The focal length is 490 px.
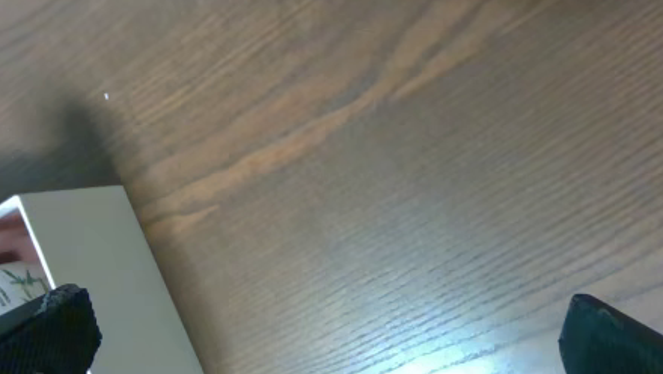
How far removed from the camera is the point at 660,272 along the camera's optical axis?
275 mm

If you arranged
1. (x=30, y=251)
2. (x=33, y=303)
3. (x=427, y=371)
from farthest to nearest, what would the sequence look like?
(x=30, y=251) > (x=427, y=371) > (x=33, y=303)

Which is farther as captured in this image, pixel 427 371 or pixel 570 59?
pixel 427 371

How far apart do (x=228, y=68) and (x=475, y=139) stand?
0.172 metres

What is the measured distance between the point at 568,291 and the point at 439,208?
0.283 ft

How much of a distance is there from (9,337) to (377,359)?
10.75 inches

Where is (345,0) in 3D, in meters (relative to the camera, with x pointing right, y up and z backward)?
(0.009, 0.121, -0.310)

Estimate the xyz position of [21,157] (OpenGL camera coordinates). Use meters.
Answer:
(-0.250, 0.024, -0.385)

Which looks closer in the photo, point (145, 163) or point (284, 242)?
point (284, 242)

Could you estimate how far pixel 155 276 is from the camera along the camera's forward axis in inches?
13.79

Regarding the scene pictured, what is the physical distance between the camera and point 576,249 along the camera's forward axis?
0.286 meters

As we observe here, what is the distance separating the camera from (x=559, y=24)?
0.279m

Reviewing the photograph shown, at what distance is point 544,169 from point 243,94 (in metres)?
0.198

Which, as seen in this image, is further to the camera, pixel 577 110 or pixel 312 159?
pixel 312 159

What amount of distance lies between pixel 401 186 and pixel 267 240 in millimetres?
98

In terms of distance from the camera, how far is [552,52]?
281mm

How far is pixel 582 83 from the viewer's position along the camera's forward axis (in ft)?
0.912

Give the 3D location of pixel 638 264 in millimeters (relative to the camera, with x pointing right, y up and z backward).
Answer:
(171, -43, -278)

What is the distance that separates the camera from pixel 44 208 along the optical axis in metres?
0.287

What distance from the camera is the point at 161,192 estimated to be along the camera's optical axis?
1.159 ft

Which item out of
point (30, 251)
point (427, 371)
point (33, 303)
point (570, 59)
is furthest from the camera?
point (30, 251)

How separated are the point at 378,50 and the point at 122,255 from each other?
0.713ft

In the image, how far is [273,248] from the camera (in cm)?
33.4
